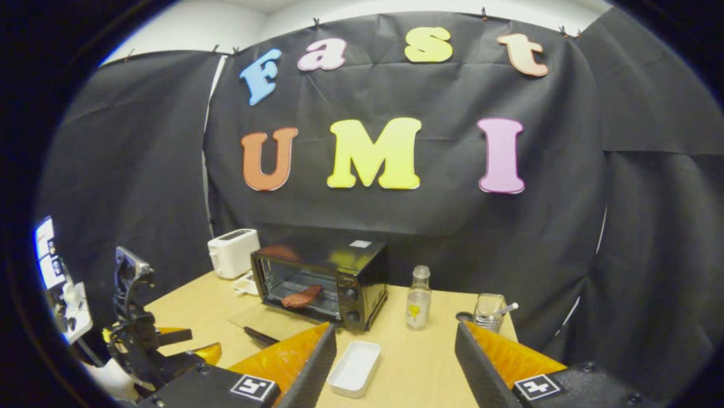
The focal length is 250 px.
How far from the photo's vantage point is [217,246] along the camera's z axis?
0.810 m

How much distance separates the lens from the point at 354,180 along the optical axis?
0.920 m

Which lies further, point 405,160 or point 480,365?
point 405,160

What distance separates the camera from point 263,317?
0.590 metres

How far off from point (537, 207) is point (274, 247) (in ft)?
2.898

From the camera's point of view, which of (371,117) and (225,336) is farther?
(371,117)

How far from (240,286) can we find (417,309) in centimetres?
64.4

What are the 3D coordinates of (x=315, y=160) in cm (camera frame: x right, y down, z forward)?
(-18.8, -19.9, 94.5)

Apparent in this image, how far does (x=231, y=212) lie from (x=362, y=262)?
867mm

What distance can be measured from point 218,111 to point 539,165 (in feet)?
4.690

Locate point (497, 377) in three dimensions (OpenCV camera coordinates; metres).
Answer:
(0.053, 0.078, 0.061)

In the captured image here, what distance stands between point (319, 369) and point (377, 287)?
1.757ft

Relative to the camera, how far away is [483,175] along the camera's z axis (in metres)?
0.742

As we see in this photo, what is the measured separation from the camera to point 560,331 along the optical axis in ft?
2.055

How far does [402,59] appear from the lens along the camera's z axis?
0.814 m

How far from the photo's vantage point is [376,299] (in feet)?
1.903

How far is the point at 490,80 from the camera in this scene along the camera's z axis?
2.299ft

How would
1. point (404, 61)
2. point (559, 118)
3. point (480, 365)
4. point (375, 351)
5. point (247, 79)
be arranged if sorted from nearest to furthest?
point (480, 365), point (375, 351), point (559, 118), point (404, 61), point (247, 79)

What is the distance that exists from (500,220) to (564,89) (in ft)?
2.274

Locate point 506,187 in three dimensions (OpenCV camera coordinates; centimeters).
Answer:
(48.4, -8.1, 71.3)

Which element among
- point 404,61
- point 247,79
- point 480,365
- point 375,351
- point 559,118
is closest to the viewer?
point 480,365

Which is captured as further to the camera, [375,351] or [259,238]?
[259,238]

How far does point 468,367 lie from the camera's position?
0.291 feet
